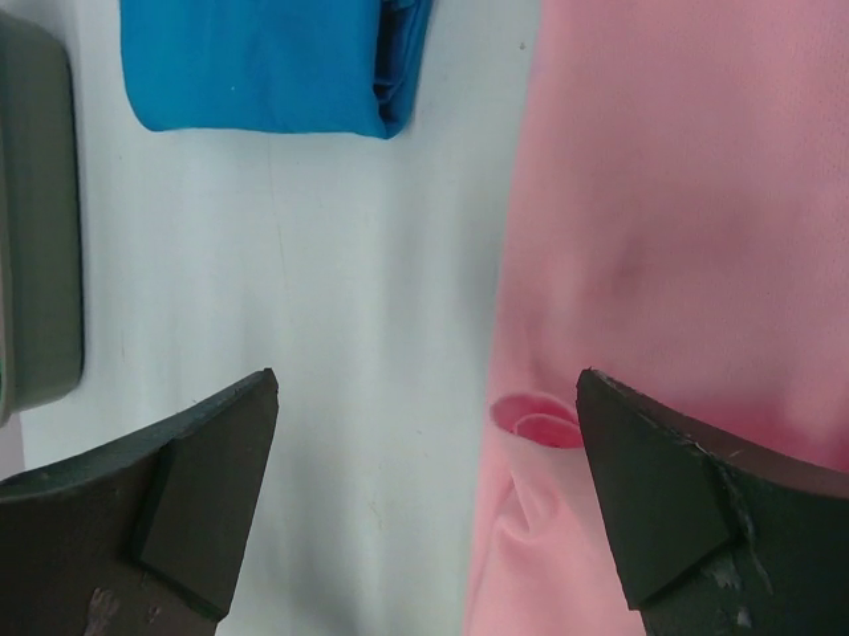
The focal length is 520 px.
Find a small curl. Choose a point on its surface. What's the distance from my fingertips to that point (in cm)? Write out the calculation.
Where the fingertips would meet: at (426, 380), depth ≈ 14.9 cm
Small curl: at (544, 424), depth ≈ 19.4 cm
Forward = object depth - fingertip depth = 19.4 - 14.9 = 4.5 cm
Right of the fingertips ≈ 4.4 cm
Down from the fingertips ≈ 2.2 cm
Distance = sqrt(forward^2 + right^2 + down^2) = sqrt(4.5^2 + 4.4^2 + 2.2^2) = 6.7 cm
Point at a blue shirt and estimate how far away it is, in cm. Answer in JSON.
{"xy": [265, 66], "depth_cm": 24.2}
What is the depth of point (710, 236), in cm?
15.8
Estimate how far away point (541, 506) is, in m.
0.200
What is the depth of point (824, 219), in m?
0.140
